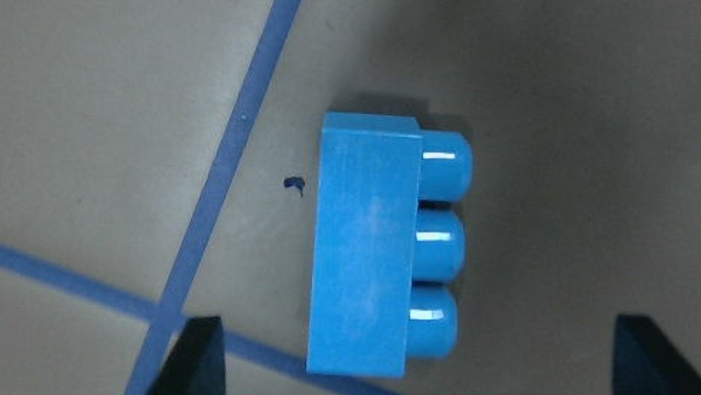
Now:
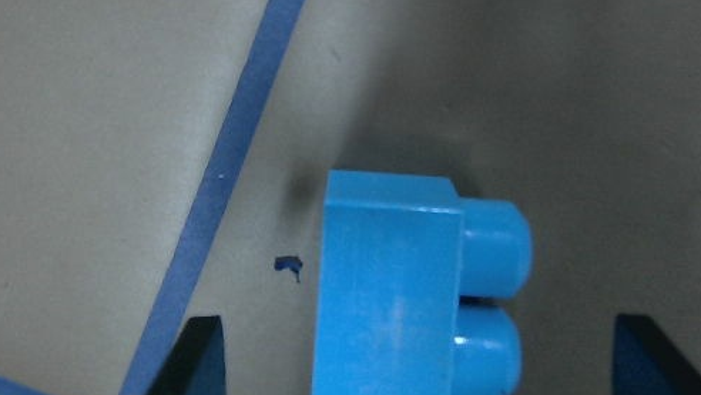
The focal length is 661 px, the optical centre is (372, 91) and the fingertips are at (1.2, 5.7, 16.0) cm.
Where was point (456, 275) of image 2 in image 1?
[417, 182]
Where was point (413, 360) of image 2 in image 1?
[386, 243]
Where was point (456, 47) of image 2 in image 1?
[421, 20]
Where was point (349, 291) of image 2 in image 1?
[340, 194]
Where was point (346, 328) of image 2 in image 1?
[338, 221]
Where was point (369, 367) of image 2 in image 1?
[354, 248]
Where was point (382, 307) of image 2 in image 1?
[363, 205]
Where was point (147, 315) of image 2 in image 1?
[188, 223]
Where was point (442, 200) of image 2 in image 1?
[407, 130]
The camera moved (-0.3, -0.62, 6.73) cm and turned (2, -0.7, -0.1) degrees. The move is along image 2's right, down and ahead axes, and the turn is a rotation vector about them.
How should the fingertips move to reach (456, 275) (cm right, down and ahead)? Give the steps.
Match in image 1: (417, 182)
Lens distortion: small
Corrected for the turn = (417, 182) rotated by (-2, 0.7, 0.1) degrees = (425, 206)
Disparity in y = 206 - 275 = -69 px
Pixels from centre = 206 - 91 = 115 px
Depth = (focal length * move down - pixels from centre * move ahead) / disparity = (661 * (-0.62) - 115 * 6.73) / (-69) = (-409.82 - 773.95) / (-69) = -1183.77 / (-69) = 17.2 cm
Right of the camera = (x - centre x) * depth / focal length = (456 - 372) * 17.2 / 661 = 2.2 cm
Down from the camera = (y - centre y) * depth / focal length = (275 - 91) * 17.2 / 661 = 4.8 cm
From the fingertips = (right, down, depth) - fingertips = (2.2, 4.8, 17.2) - (1.2, 5.7, 16.0) = (1.0, -0.9, 1.2) cm
Would closing now pinch that exact spot? maybe
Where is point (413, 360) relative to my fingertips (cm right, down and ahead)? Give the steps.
Match in image 1: (386, 243)
Lens distortion: small
Corrected for the turn = (386, 243) rotated by (-2, 0.7, 0.1) degrees = (394, 268)
Disparity in y = 268 - 360 = -92 px
Pixels from centre = 268 - 91 = 177 px
Depth = (focal length * move down - pixels from centre * move ahead) / disparity = (661 * (-0.62) - 177 * 6.73) / (-92) = (-409.82 - 1191.21) / (-92) = -1601.03 / (-92) = 17.4 cm
Right of the camera = (x - centre x) * depth / focal length = (413 - 372) * 17.4 / 661 = 1.1 cm
Down from the camera = (y - centre y) * depth / focal length = (360 - 91) * 17.4 / 661 = 7.1 cm
From the fingertips = (right, down, depth) - fingertips = (1.1, 7.1, 17.4) - (1.2, 5.7, 16.0) = (-0.1, 1.4, 1.4) cm
Would closing now pinch that exact spot? maybe
